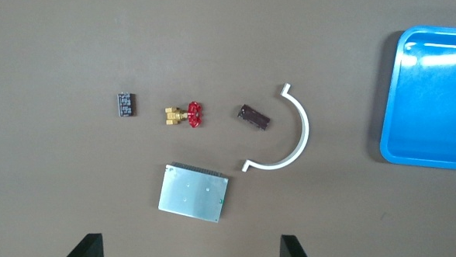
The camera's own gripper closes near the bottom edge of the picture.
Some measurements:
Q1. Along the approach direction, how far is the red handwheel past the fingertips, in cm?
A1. 43.9 cm

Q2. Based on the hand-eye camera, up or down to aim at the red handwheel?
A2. up

